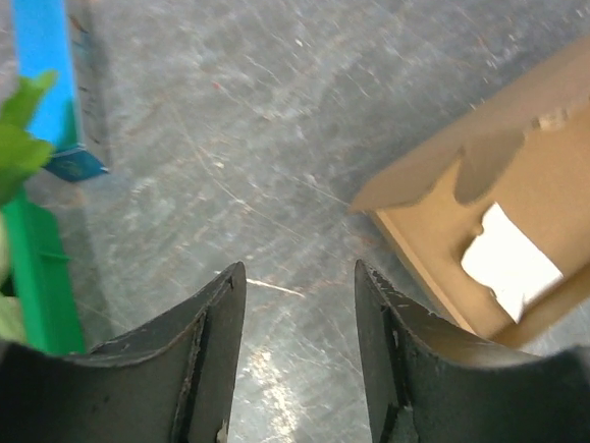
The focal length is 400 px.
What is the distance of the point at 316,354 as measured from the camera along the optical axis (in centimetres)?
28.3

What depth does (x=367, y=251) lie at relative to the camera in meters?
0.296

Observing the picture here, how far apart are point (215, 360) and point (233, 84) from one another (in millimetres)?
283

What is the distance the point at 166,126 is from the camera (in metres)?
0.333

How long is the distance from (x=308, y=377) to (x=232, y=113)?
0.214 metres

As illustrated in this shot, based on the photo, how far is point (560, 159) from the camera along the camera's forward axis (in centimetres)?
29.8

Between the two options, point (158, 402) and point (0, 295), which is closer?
point (158, 402)

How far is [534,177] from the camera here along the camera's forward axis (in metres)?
0.297

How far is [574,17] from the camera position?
1.060ft

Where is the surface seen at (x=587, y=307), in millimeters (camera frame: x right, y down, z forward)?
(206, 60, 274)

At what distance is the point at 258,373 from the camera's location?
0.284 metres

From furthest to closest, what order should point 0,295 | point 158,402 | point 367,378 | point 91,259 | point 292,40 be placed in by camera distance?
1. point 292,40
2. point 91,259
3. point 0,295
4. point 367,378
5. point 158,402

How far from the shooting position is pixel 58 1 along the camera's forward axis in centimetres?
31.0

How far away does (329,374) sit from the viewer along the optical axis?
28.0 cm

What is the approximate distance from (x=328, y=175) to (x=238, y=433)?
0.198 metres

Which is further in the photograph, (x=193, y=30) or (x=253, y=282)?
(x=193, y=30)

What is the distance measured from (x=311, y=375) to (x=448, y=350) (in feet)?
0.747

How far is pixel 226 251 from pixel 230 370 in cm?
19.2

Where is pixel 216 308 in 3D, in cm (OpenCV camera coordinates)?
(-2.0, 2.2, 10.1)

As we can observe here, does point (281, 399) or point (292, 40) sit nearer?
point (281, 399)

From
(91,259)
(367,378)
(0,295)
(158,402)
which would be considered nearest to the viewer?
(158,402)

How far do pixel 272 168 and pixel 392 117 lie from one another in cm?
10.5

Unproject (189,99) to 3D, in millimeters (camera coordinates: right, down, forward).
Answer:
(-89, -103, 337)
